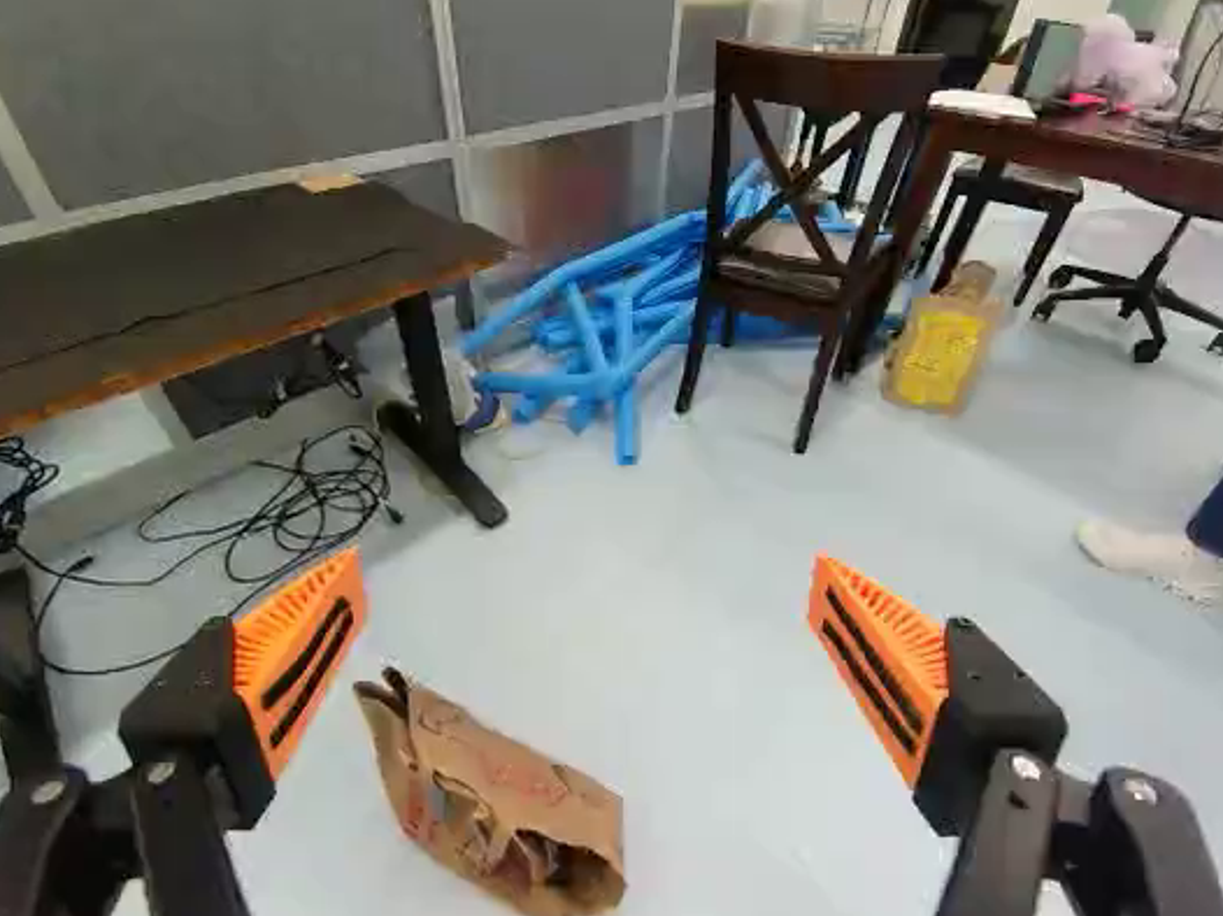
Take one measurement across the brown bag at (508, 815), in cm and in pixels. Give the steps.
True size ≈ 35.4 cm
Endpoints: (367, 726), (624, 889)
Apparent size = √((624 - 367)² + (889 - 726)²) = 304 px
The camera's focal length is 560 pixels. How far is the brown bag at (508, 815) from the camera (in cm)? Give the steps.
Distance = focal length · true size / apparent size = 560 · 35.4 / 304 = 65.2 cm
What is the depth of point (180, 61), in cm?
102.8
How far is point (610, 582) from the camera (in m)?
1.210
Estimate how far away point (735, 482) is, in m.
1.445
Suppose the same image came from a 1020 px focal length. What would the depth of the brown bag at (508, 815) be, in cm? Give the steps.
Distance = focal length · true size / apparent size = 1020 · 35.4 / 304 = 118.8 cm
